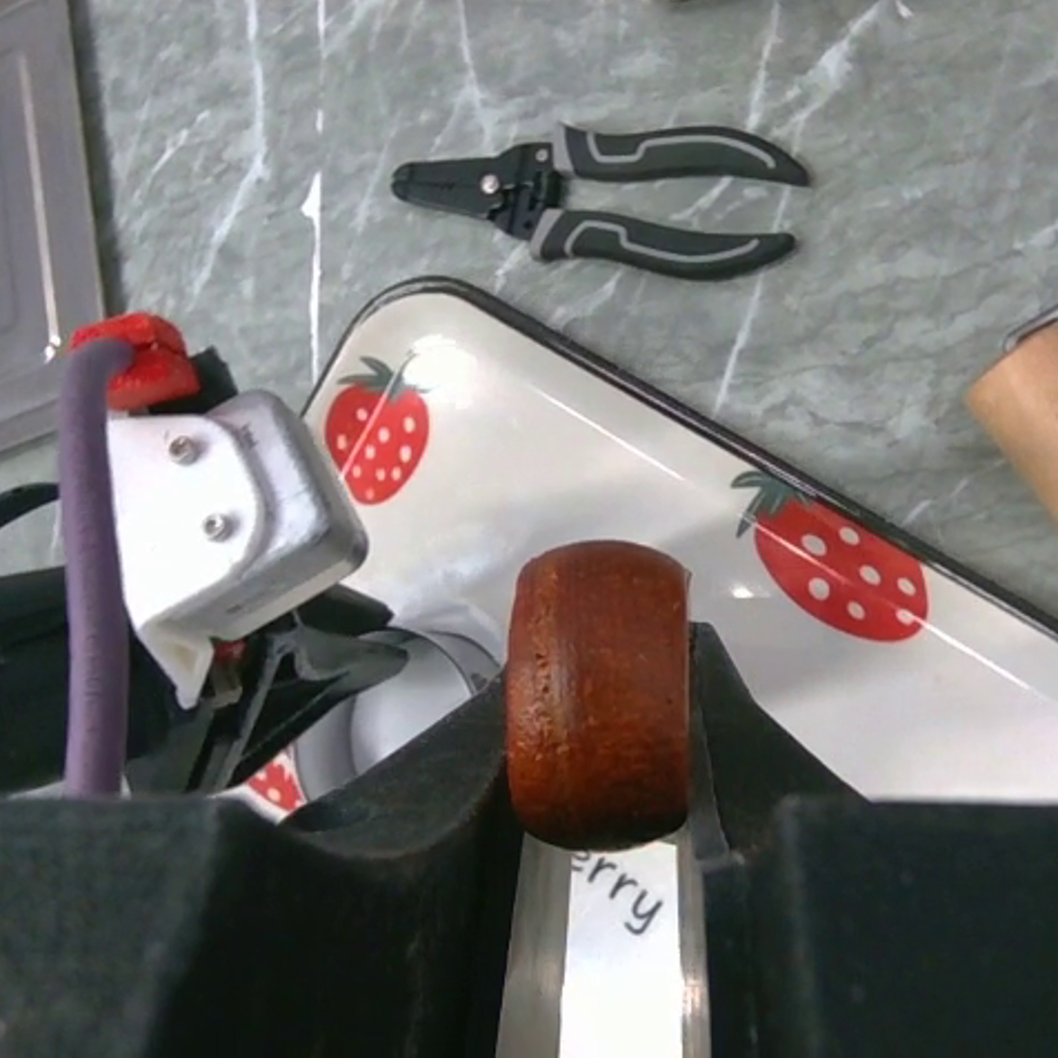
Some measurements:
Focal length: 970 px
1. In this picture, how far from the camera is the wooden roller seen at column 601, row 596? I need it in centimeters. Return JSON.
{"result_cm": 8.9}
